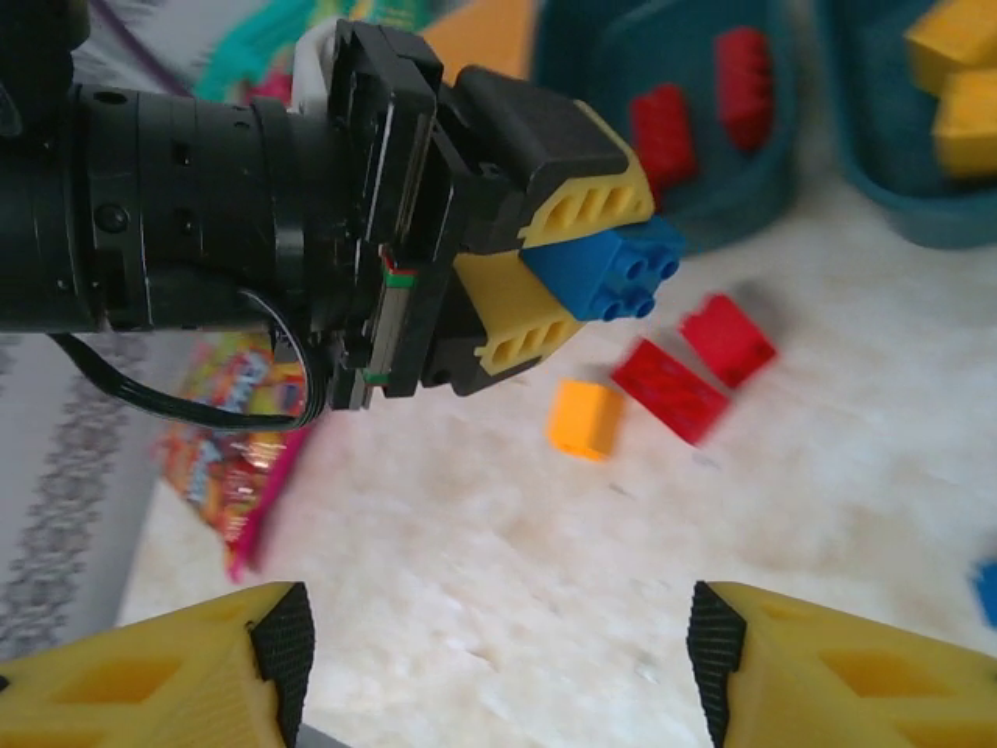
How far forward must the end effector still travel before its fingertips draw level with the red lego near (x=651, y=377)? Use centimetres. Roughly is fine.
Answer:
Around 25 centimetres forward.
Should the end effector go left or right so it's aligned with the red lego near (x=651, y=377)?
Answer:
Right, as far as I can tell.
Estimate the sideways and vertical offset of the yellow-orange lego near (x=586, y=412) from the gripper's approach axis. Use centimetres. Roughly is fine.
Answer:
The gripper should go 5 centimetres right and 10 centimetres down.
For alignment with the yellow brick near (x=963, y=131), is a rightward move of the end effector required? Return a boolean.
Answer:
True
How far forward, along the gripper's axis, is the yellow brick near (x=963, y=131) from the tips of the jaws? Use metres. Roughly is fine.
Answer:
Close to 0.22 metres.
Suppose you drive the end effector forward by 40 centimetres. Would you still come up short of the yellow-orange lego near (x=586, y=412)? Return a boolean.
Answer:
False
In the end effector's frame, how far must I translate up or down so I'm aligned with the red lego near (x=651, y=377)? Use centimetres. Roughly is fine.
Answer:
The gripper's vertical error to the red lego near (x=651, y=377), expressed in its own frame, is 8 centimetres down.
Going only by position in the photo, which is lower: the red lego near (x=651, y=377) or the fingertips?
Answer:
In the photo, the fingertips appear lower than the red lego near (x=651, y=377).
